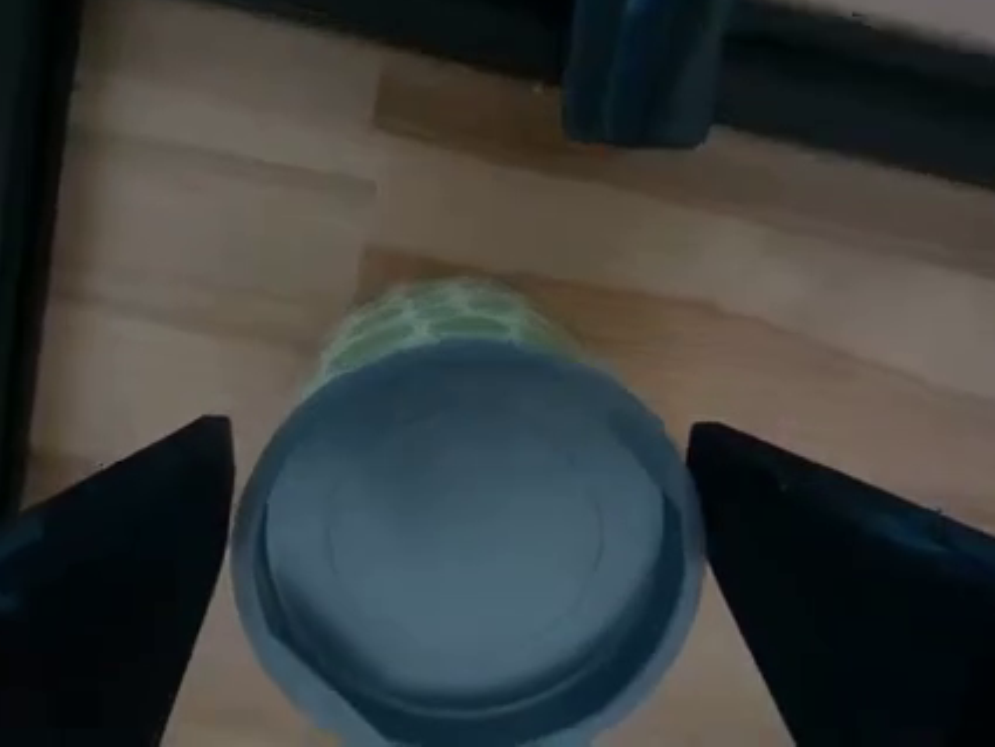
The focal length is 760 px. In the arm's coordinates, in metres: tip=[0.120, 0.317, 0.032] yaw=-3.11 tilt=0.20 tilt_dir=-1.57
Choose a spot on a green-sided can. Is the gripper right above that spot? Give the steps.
Green-sided can: at (464, 535)
Spot straight below the gripper: (477, 464)
Gap right in the picture ≈ -0.002 m
Gap up in the picture ≈ -0.008 m
Picture right, in the arm's axes = (cos(yaw), sin(yaw)) = (cos(-3.11), sin(-3.11)) = (-1.000, -0.032)
Picture up, in the arm's axes = (-sin(yaw), cos(yaw)) = (0.032, -1.000)
Move = gap right × picture right + gap up × picture up = -0.002 × (-1.000, -0.032) + (-0.008) × (0.032, -1.000) = (0.002, 0.008) m
Target = tip + move = (0.120, 0.317) + (0.002, 0.008) = (0.122, 0.325) m
Length of the move = √(0.002² + 0.008²) = 0.008 m
Lined up (within 0.02 m)? 0.008 < 0.02, so yes
